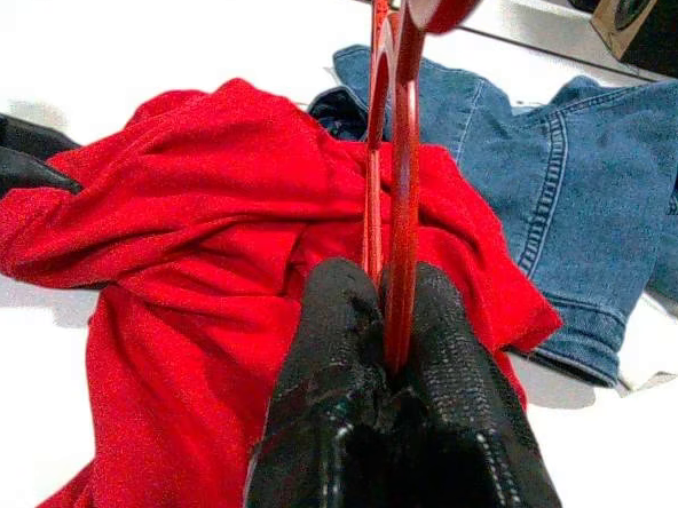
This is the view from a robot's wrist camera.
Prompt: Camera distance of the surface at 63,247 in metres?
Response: 0.200 metres

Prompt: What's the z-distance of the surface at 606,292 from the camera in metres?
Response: 0.250 metres

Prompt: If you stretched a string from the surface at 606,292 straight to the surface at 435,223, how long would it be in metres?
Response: 0.115 metres

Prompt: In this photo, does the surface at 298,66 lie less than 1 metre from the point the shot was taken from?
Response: yes

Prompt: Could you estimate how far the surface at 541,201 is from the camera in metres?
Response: 0.285 metres

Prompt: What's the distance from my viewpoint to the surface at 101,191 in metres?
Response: 0.212 metres

